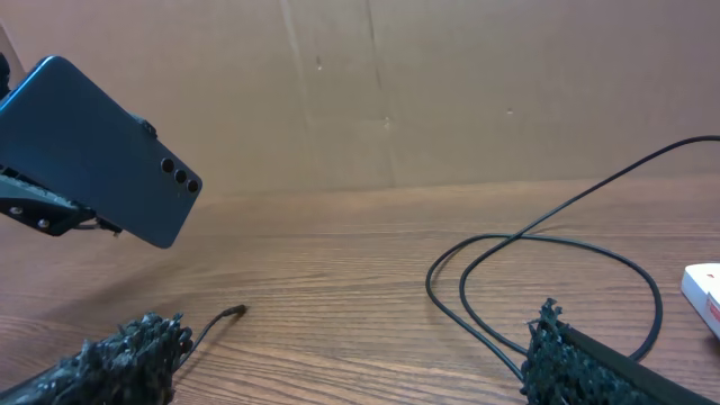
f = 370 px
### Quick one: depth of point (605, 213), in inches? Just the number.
18.0

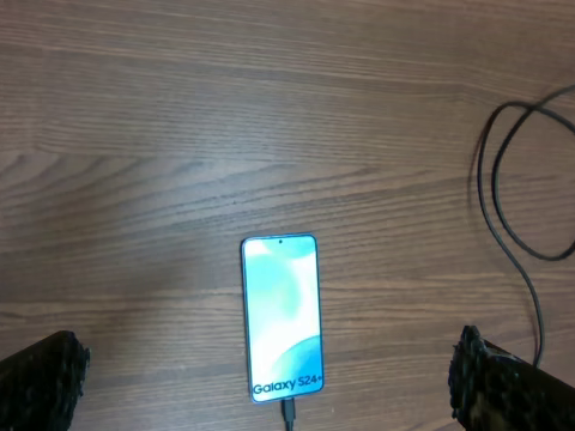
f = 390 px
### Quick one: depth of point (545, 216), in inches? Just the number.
19.8

